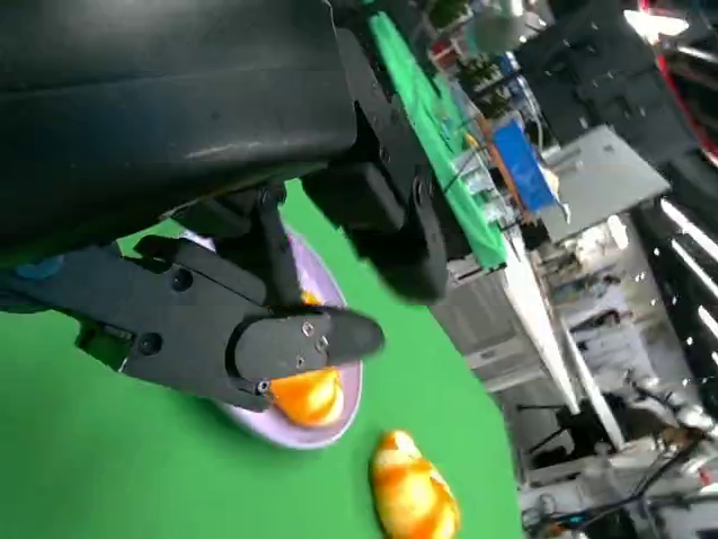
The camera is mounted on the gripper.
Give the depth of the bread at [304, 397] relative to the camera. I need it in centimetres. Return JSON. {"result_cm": 30.3}
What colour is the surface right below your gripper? Bright green
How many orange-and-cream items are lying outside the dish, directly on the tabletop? There is one.
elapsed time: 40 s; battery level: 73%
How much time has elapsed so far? 40 seconds
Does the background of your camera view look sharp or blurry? Somewhat blurry
